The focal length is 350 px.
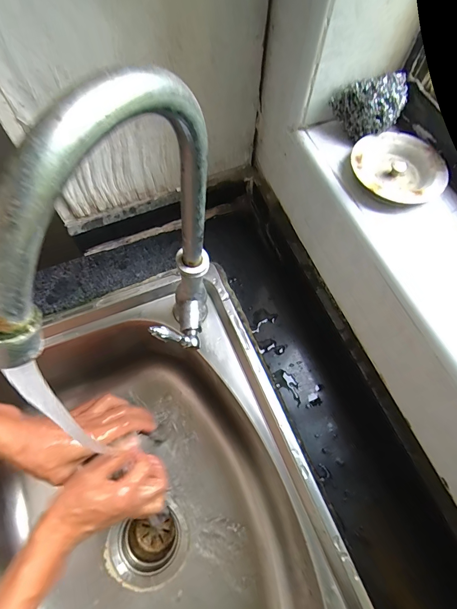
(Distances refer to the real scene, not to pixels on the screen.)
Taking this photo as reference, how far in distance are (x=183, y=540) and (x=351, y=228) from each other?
466mm

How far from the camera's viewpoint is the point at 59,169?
0.12 meters

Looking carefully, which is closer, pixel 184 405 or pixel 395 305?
pixel 395 305

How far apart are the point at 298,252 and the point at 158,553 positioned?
0.49m

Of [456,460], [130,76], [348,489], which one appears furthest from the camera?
[348,489]

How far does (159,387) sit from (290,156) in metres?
0.39

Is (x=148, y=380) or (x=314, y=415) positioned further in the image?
(x=148, y=380)

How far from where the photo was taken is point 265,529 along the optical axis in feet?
1.57

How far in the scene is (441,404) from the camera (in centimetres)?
26.9

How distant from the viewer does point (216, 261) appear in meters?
0.45

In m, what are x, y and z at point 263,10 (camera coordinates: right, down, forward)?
(0.030, -0.254, 0.298)

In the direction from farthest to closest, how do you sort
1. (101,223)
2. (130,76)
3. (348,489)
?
1. (101,223)
2. (348,489)
3. (130,76)

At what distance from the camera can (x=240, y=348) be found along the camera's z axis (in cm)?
40.3

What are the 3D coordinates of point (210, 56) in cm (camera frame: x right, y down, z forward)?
(-1.6, -22.9, 31.7)

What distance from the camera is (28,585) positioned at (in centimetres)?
32.0

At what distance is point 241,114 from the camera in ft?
1.24

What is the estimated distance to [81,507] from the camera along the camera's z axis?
1.220ft

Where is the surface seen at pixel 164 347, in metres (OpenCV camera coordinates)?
(-0.100, 0.067, 0.538)

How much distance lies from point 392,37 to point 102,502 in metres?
0.53

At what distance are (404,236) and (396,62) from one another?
0.528ft

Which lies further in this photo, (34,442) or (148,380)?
(148,380)

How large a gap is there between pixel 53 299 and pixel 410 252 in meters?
0.40

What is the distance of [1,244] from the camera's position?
11.2cm
